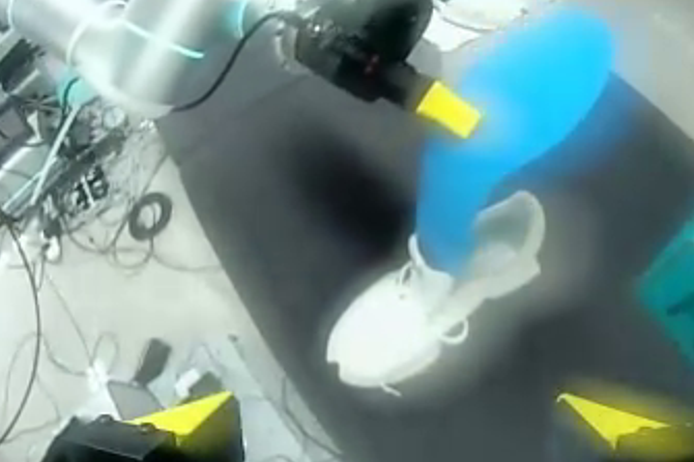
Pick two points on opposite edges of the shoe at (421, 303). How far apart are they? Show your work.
Actual size ≈ 27.2 cm
Edge pixels: (340, 375), (536, 202)
Size in pixels = √((536 − 340)² + (375 − 202)²) = 261 px
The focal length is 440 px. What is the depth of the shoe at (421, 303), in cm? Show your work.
Distance from the camera = focal length × actual size ÷ size in pixels = 440 × 27.2 ÷ 261 = 45.9 cm
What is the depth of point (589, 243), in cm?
54.6
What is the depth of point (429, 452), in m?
0.454
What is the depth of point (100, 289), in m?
1.354
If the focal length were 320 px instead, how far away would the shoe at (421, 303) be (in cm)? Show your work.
Distance from the camera = focal length × actual size ÷ size in pixels = 320 × 27.2 ÷ 261 = 33.3 cm
